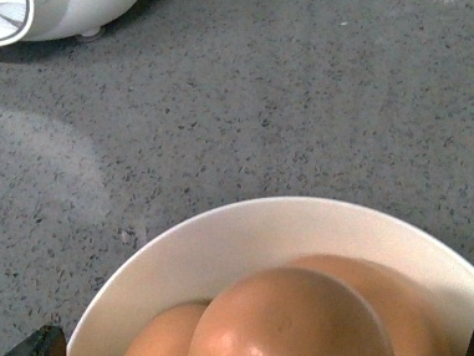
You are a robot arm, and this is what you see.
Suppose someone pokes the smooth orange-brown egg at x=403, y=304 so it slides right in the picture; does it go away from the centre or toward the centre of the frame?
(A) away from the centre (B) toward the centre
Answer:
A
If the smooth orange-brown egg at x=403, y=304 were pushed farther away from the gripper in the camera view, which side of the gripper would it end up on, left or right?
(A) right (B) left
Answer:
A
